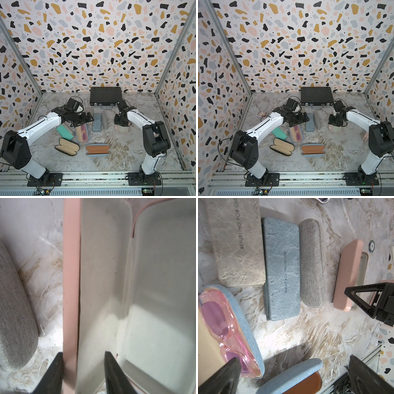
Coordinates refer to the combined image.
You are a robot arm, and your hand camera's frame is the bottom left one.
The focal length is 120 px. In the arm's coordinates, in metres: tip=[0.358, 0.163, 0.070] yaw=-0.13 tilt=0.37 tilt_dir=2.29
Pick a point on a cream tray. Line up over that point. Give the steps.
Cream tray: at (180, 280)
Where the gripper would land: (85, 358)
Error right in the image ≈ 0.075 m
Error up in the image ≈ 0.058 m
Image right, in the arm's axes = (cos(yaw), sin(yaw)) = (cos(-0.13), sin(-0.13)) = (0.992, -0.130)
Image up, in the arm's axes = (-sin(yaw), cos(yaw)) = (0.130, 0.992)
Move = error right × image right + error up × image up = 0.075 × (0.992, -0.130) + 0.058 × (0.130, 0.992) = (0.082, 0.048) m
New position = tip + move = (0.358, 0.163) + (0.082, 0.048) = (0.440, 0.211) m
Length of the move = √(0.082² + 0.048²) = 0.095 m
Already lined up (within 0.02 m)? 0.095 ≥ 0.02, so no
